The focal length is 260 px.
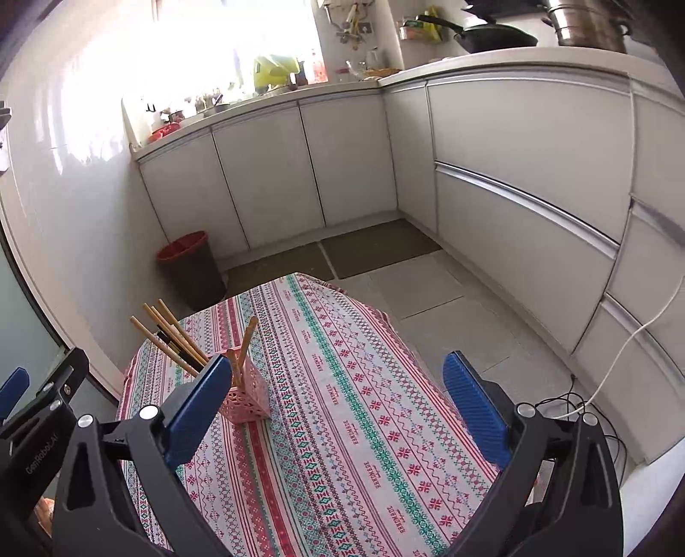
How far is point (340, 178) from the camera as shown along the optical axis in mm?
1194

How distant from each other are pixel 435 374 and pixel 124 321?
966mm

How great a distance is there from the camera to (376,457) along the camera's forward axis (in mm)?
284

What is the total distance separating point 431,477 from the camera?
0.243 m

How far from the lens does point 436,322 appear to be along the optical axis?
786 mm

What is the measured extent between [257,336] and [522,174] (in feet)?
2.375

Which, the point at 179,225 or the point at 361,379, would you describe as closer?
the point at 361,379

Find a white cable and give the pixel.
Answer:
(615, 360)

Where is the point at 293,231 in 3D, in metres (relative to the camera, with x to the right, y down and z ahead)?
(-0.226, -0.260, 1.289)

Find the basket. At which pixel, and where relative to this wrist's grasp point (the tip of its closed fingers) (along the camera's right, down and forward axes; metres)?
(248, 401), offset (-0.123, 0.125, 0.192)

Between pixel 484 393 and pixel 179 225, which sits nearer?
pixel 484 393

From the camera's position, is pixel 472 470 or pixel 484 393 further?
pixel 472 470

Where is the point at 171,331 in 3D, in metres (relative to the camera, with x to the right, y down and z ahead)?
(-0.228, 0.066, 0.306)

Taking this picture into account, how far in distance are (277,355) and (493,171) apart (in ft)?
2.347

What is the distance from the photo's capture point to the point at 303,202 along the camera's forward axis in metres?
1.219

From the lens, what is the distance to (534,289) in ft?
1.898

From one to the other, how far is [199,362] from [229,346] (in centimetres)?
18.1

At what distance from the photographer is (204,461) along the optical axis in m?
0.296

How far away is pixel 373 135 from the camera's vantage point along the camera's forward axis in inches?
43.60
